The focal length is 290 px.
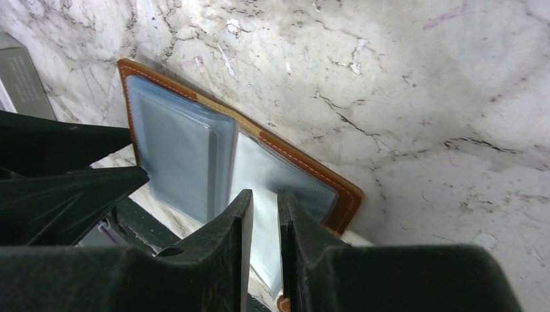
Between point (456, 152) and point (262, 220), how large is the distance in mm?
109

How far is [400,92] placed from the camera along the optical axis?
0.10m

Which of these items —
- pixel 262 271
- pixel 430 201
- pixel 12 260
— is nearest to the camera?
pixel 12 260

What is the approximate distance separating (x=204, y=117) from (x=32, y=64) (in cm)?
30.8

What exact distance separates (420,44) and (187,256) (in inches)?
3.46

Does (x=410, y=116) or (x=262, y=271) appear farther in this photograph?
(x=262, y=271)

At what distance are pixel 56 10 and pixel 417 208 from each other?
0.953ft

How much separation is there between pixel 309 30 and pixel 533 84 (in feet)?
0.23

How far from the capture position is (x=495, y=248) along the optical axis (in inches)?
3.90

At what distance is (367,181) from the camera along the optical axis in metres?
0.12

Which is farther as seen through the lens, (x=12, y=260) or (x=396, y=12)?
(x=396, y=12)

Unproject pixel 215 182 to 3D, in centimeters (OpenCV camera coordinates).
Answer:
(-3.6, 1.6, 17.4)

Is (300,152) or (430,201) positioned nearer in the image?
(430,201)

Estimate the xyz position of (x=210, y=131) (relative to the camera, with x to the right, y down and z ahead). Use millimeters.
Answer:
(-34, -13, 151)

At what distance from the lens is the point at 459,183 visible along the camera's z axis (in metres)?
0.10

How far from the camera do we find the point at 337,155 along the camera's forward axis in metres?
0.12

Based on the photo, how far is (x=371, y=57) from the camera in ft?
0.32

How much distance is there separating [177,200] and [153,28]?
11.1cm

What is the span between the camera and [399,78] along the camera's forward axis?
0.09 meters

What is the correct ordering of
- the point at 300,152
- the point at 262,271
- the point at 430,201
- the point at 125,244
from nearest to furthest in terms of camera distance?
the point at 430,201 < the point at 300,152 < the point at 262,271 < the point at 125,244

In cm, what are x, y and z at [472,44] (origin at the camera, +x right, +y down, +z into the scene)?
(5.5, -3.1, 7.8)

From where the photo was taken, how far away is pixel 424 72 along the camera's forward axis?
0.09 m

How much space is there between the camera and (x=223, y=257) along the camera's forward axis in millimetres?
69
